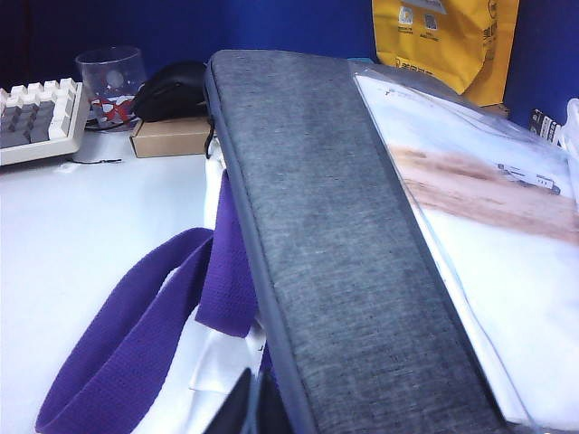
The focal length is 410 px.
Out of the spot at (169, 233) and the spot at (530, 171), which is closer in?
=> spot at (530, 171)
Out of the spot at (193, 391) and the spot at (203, 144), which is closer in?
=> spot at (193, 391)
Out of the spot at (153, 85) and the spot at (41, 314), which is closer in?
=> spot at (41, 314)
Find the depth of the spot at (458, 85). Use cm. Digits only.
=> 43.6
